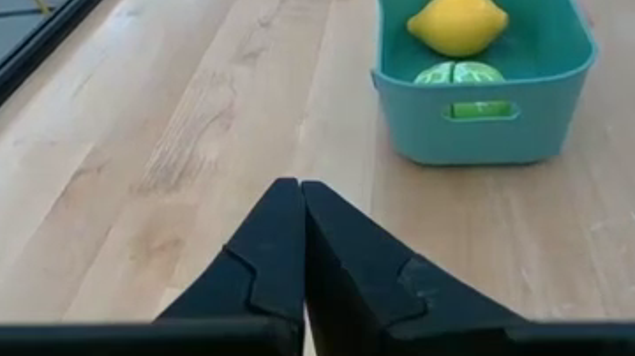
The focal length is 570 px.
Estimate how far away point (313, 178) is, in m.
0.318
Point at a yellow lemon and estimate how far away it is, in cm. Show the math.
Pixel: (457, 25)
Edge pixels: (435, 0), (483, 48)
Span in pixels = sqrt((483 - 435)^2 + (48 - 0)^2) = 68 px
Physical span: about 4.3 cm
Depth = focal length * physical span / span in pixels = 570 * 4.3 / 68 = 36.0 cm
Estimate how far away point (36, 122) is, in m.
0.427
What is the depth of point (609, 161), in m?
0.284
